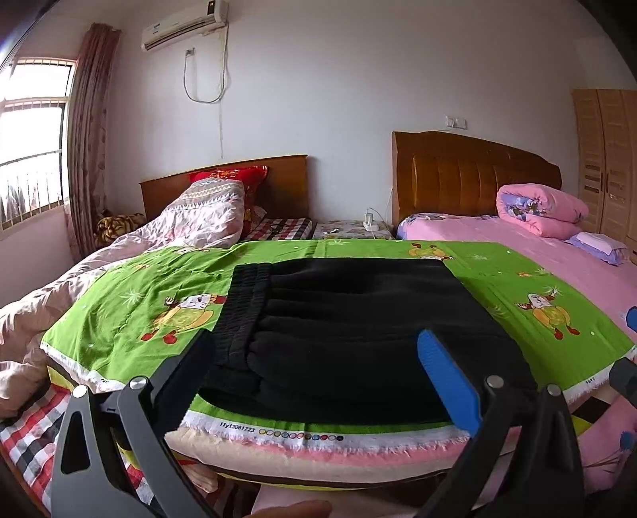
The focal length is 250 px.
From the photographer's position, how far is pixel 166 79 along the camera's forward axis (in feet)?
4.448

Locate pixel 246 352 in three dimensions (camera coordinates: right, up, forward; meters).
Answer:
(-0.052, -0.066, 0.167)

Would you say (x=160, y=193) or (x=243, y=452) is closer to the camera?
(x=243, y=452)

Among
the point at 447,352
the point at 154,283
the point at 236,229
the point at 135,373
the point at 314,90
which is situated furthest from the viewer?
the point at 314,90

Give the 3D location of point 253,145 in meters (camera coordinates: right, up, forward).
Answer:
(-0.471, 0.850, 1.613)

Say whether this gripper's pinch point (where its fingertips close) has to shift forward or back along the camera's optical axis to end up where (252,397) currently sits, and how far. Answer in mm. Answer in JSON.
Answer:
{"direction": "forward", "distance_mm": 32}

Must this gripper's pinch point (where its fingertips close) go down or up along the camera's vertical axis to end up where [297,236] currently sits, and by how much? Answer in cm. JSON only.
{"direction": "up", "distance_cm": 17.7}

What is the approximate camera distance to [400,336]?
0.183m

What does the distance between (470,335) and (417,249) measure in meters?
0.444

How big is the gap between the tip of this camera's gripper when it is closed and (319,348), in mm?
47

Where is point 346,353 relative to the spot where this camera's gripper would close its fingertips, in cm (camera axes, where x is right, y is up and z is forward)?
(2.0, -3.0, 3.5)

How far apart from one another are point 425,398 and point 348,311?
11.4 cm

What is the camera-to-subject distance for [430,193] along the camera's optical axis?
1.486 metres

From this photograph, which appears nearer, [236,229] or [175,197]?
[236,229]

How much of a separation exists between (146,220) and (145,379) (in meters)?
2.371

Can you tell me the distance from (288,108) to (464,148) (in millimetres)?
1288

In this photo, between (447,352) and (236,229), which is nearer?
(447,352)

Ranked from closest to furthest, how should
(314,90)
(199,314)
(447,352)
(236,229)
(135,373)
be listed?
(447,352) → (135,373) → (199,314) → (236,229) → (314,90)

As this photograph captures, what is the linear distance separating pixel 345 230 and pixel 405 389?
4.646 feet

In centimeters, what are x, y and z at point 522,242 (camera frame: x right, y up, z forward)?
(101.7, 10.0, 90.4)

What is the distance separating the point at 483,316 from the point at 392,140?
1.645 m

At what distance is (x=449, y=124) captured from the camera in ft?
4.712

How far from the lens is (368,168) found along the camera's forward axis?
162.7 centimetres

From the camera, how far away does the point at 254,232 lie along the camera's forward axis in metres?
1.439

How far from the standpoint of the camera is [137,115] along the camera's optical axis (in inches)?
57.83

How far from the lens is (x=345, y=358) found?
0.162 meters

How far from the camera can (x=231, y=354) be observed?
0.168 m
